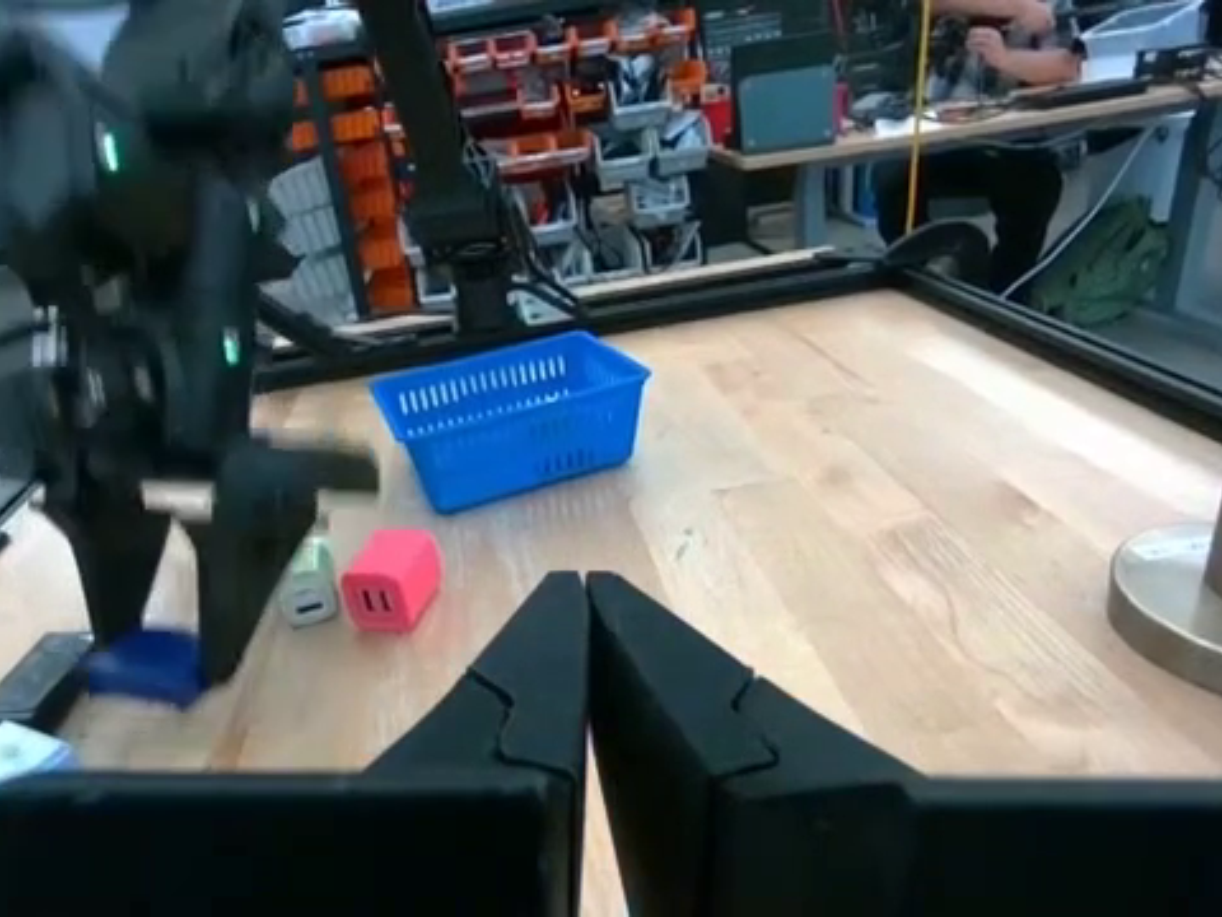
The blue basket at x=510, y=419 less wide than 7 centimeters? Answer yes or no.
No.
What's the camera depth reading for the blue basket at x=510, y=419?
46.3 centimeters.
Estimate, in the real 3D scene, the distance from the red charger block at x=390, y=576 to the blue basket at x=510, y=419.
13.0 centimeters.
